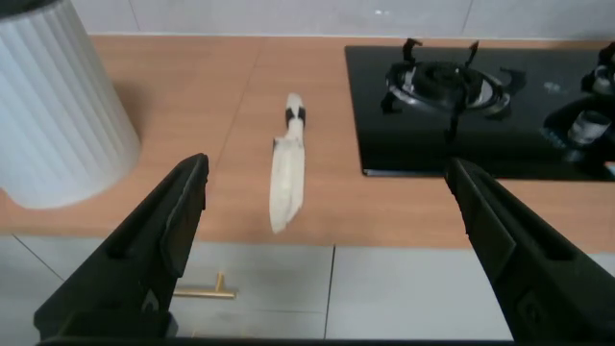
<question>Please work out how wide the knife is. Report lengths in cm.</question>
<answer>3.9 centimetres</answer>
<question>What is the distance between the knife and the holder, measured point to point in cm?</question>
<answer>23.9 centimetres</answer>
<question>how far away is the holder from the camera in this shot
Report lengths in cm.</question>
<answer>31.0 centimetres</answer>
